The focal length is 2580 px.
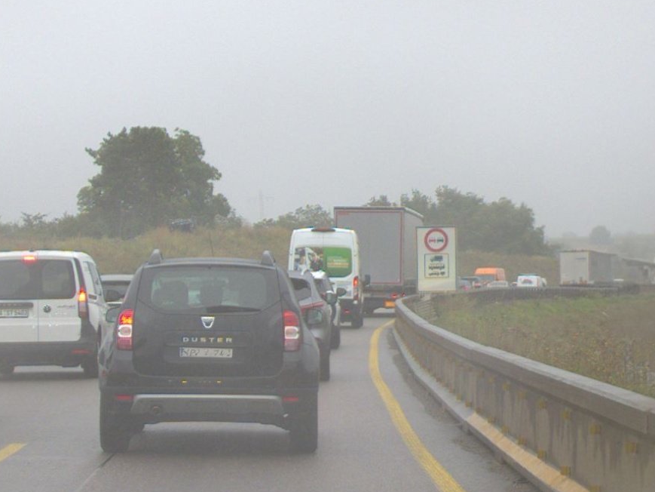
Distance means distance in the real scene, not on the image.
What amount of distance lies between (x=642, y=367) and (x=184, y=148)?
6951 millimetres

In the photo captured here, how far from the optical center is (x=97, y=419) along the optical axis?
2039cm

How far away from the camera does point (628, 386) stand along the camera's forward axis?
14305 mm

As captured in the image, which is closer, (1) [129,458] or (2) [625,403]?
(2) [625,403]

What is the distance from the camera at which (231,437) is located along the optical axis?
2039cm

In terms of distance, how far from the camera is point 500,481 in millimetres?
14313

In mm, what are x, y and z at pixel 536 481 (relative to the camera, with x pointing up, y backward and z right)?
(-1292, -14304, 1156)

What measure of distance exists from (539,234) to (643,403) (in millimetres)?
1085

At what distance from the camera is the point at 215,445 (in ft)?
66.9

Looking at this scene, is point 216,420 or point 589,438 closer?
point 589,438

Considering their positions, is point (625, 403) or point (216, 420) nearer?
point (625, 403)

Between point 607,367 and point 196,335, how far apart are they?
6.55 m

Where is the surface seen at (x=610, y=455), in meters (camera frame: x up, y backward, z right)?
(-1.15, -14.25, 1.56)

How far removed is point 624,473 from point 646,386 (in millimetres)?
488

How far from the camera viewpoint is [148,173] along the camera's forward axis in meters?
20.4

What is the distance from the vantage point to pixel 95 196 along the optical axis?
20.4 metres

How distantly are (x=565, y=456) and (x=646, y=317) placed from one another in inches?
113

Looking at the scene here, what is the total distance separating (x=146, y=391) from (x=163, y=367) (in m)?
0.23

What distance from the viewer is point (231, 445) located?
66.9 ft

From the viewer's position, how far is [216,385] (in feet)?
66.8

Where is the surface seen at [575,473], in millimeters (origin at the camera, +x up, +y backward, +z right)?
(-1338, -15349, 1470)
